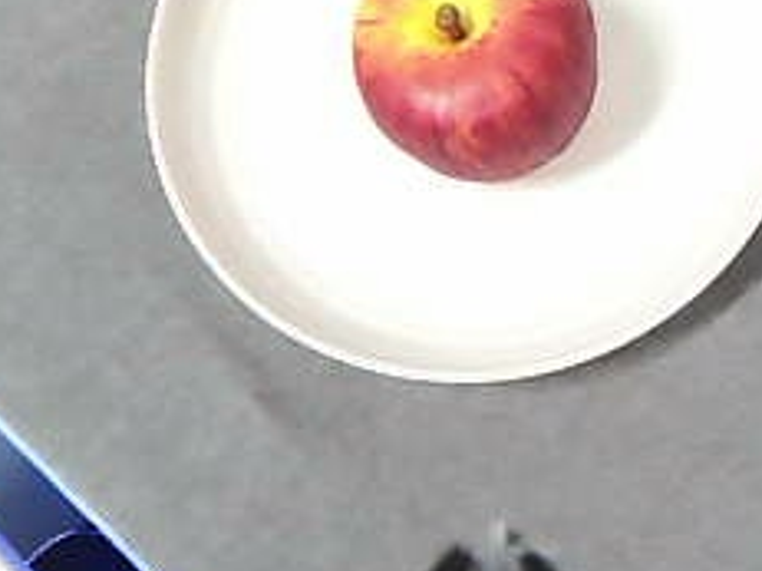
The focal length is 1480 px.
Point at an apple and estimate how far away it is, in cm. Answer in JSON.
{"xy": [476, 51], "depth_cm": 40.7}
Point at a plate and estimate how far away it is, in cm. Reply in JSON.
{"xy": [681, 166], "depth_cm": 44.8}
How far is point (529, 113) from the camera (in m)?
0.412
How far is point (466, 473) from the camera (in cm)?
43.8
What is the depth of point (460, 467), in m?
0.439
